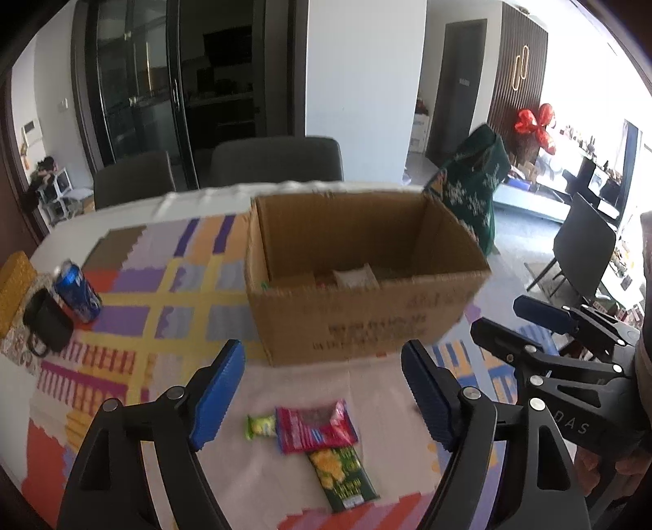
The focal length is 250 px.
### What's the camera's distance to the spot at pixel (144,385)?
25 cm

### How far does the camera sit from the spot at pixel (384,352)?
30 cm

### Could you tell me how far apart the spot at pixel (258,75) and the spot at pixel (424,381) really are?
164 cm

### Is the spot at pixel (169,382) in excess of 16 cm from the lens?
yes

